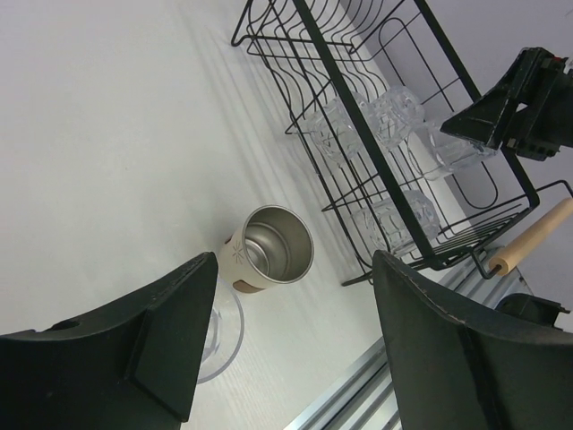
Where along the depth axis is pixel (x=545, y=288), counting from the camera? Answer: approx. 27.2 in
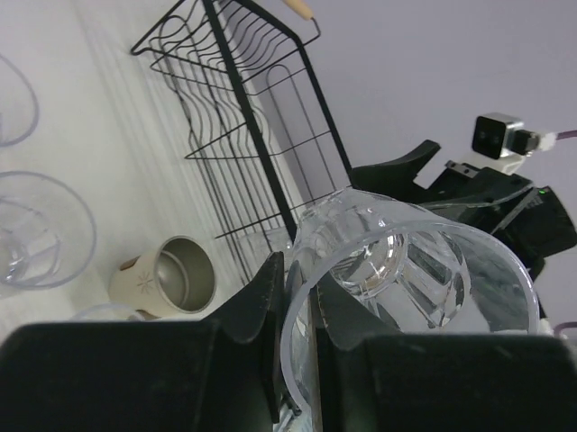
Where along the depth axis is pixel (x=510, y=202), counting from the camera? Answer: approx. 12.7 in
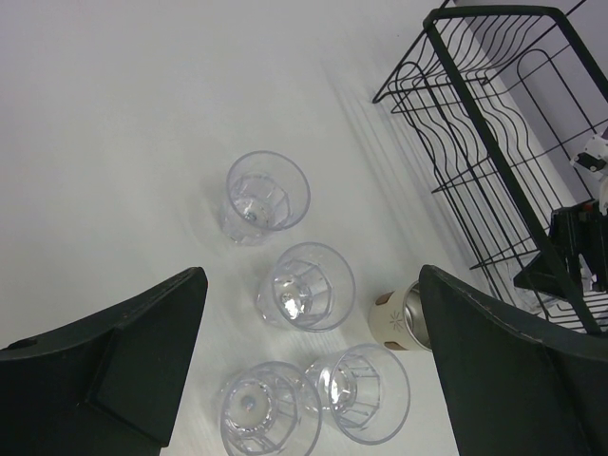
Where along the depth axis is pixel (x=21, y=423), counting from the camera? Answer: approx. 2.4 in
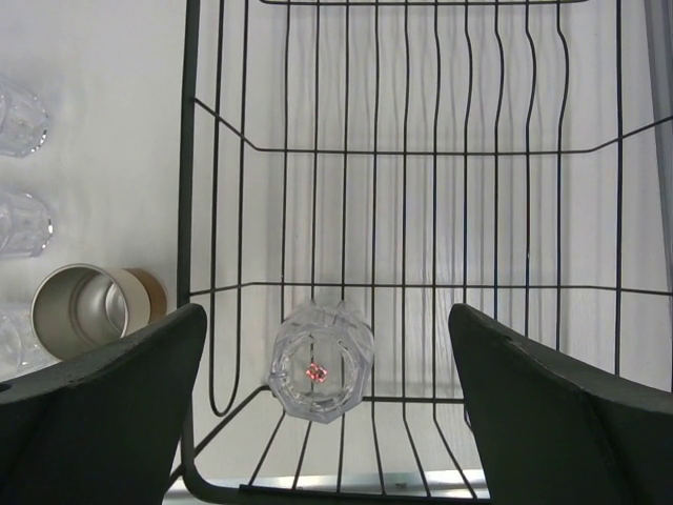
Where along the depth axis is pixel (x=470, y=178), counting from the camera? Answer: approx. 14.7 in
